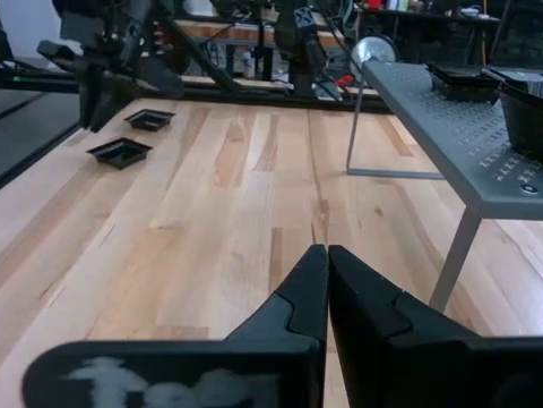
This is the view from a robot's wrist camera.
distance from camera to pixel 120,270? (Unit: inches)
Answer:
Somewhere near 13.4in.
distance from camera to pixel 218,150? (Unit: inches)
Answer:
Somewhere near 22.2in.
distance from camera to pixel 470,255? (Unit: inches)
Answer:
Somewhere near 14.7in.
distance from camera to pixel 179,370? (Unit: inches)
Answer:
Somewhere near 1.3in.
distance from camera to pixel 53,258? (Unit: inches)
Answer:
Somewhere near 13.8in.
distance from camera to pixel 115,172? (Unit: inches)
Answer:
Somewhere near 19.3in.
